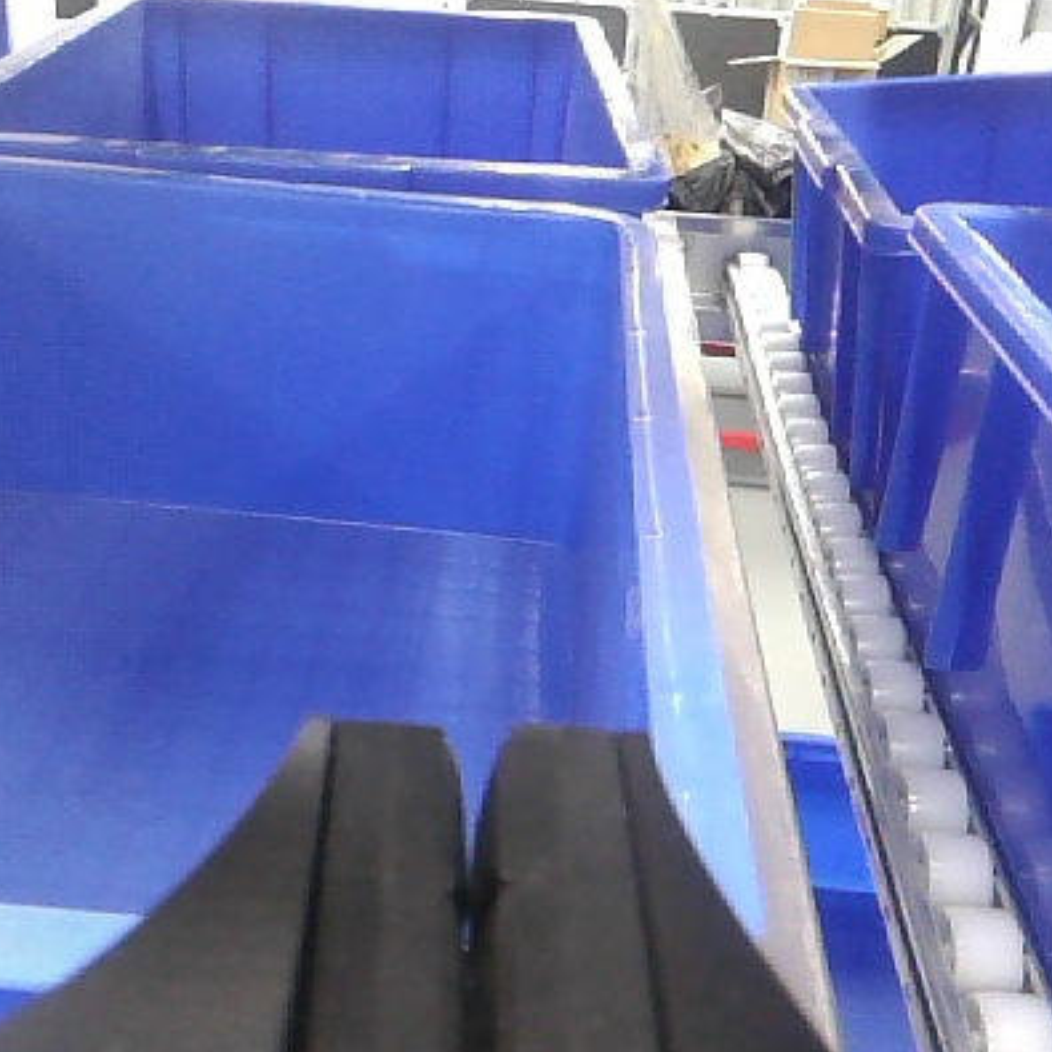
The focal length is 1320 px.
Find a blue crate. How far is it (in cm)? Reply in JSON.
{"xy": [454, 105], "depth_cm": 101.5}
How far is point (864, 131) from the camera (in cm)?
90.5
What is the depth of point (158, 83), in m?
1.02
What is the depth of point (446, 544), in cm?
61.5
